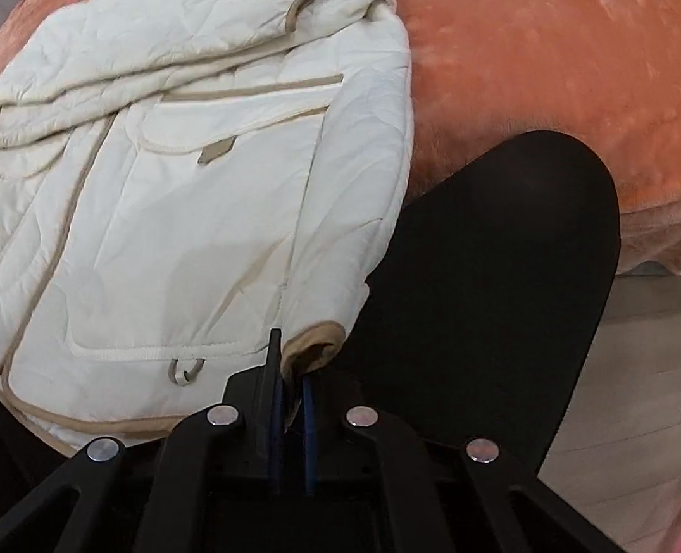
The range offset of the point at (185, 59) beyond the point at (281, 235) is 2.2 inches.
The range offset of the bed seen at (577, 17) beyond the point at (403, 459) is 7.2 inches.
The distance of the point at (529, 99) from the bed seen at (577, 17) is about 5.6 inches.
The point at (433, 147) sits 9.3 inches from the camera.
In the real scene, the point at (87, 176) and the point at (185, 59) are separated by 4.8 inches, point to point.
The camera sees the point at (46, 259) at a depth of 8.9 inches.
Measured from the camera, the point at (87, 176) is 9.9 inches away.
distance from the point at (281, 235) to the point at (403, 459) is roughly 5.6 inches
